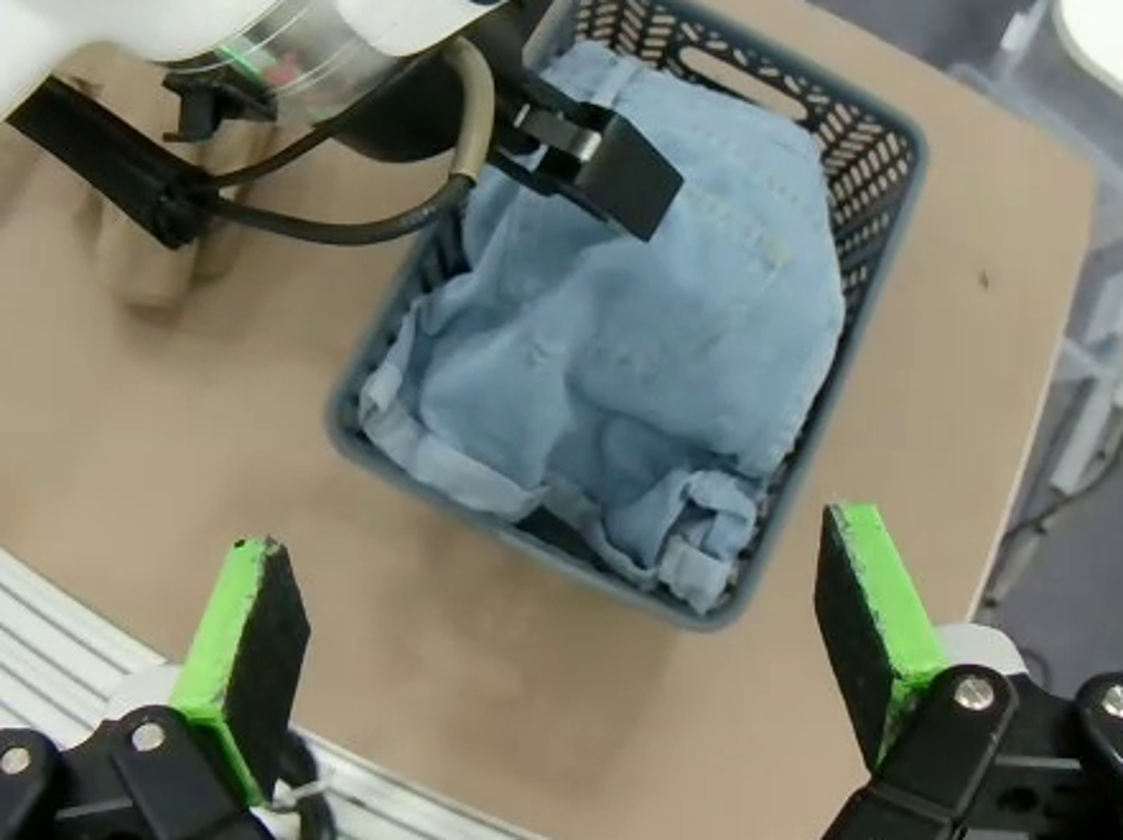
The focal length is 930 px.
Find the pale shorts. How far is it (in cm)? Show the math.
Pixel: (653, 314)
Edge pixels: (462, 236), (813, 399)
Apparent size = √((813 − 462)² + (399 − 236)²) = 387 px
Physical size ≈ 18.9 cm
Distance = focal length × physical size / apparent size = 930 × 18.9 / 387 = 45.4 cm
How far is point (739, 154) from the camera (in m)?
0.462
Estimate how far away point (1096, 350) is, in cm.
158.3
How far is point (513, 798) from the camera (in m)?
0.502
